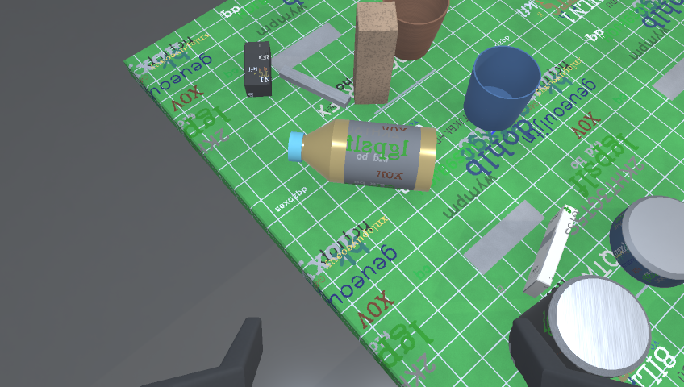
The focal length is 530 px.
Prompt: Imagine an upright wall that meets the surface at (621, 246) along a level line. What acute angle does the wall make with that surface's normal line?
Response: 90°

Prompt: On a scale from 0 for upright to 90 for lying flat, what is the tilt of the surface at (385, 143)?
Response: 81°

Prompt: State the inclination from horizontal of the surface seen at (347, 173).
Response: 72°

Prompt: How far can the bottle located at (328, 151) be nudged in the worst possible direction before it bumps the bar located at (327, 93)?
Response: 4.6 cm

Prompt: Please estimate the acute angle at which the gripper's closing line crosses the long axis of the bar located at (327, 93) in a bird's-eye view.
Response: 29°

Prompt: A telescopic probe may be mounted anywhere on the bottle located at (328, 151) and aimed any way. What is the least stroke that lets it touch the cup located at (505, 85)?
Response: 6.0 cm

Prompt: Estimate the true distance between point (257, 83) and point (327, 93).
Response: 7.8 cm

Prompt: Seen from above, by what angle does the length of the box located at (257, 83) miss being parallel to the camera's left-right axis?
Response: 86°

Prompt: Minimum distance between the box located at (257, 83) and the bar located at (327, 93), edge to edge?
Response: 0.9 cm

